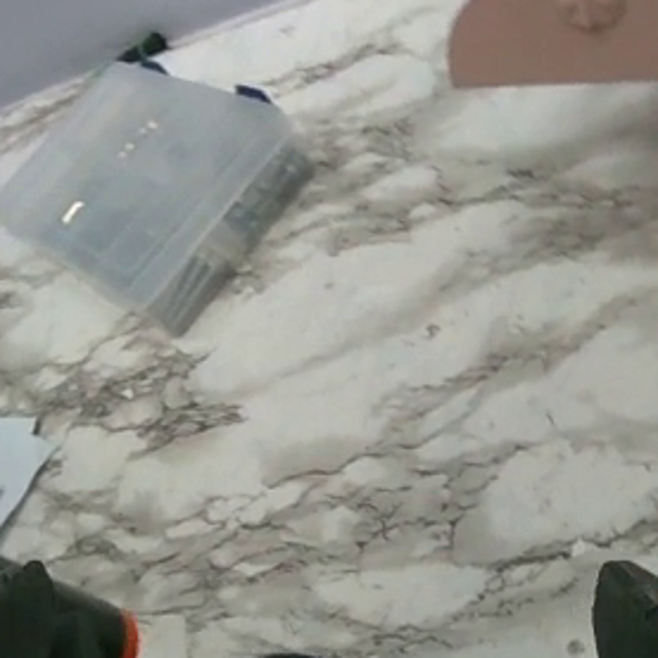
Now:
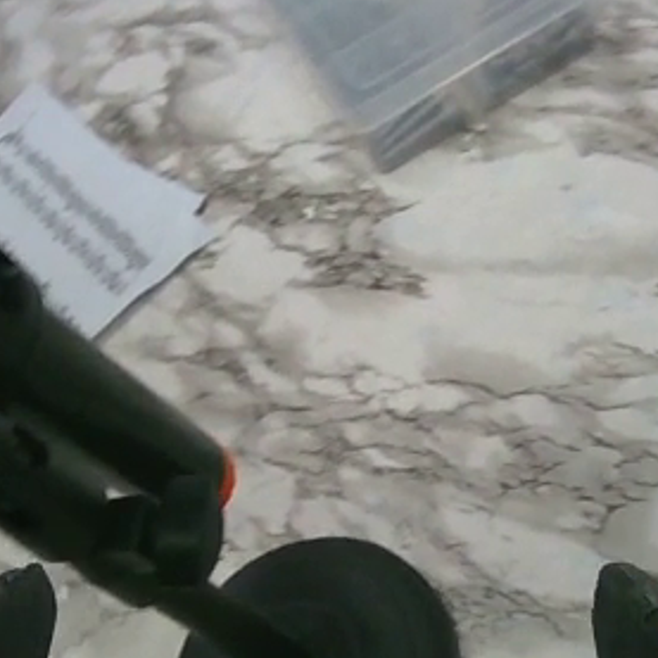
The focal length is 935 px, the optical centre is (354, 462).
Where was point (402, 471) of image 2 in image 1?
[272, 570]
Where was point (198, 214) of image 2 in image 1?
[35, 434]
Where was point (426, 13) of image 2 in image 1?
[165, 197]
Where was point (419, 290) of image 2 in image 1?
[238, 417]
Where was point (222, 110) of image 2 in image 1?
[31, 343]
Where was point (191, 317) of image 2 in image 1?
[54, 521]
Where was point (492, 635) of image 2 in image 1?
out of view
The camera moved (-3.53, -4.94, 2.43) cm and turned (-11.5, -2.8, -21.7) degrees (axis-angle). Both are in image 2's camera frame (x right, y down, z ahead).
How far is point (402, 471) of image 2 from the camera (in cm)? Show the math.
In image 1: (272, 570)
Lens distortion: small
Corrected for the turn = (272, 570) rotated by (11.5, 2.8, 21.7) degrees = (318, 357)
Shift in y = 357 - 471 = -114 px
Pixels from centre = 357 - 462 = -105 px
Depth = (focal length · move down - pixels from centre · move ahead) / shift = (935 · (-4.94) - (-105) · 2.43) / (-114) = (-4618.9 - (-255.15)) / (-114) = -4363.75 / (-114) = 38.3 cm
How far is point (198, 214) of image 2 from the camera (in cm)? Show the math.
In image 1: (35, 434)
Lens distortion: small
Corrected for the turn = (35, 434) rotated by (11.5, 2.8, 21.7) degrees = (142, 137)
Shift in y = 137 - 214 = -77 px
Pixels from centre = 137 - 462 = -325 px
Depth = (focal length · move down - pixels from centre · move ahead) / shift = (935 · (-4.94) - (-325) · 2.43) / (-77) = (-4618.9 - (-789.75)) / (-77) = -3829.15 / (-77) = 49.7 cm
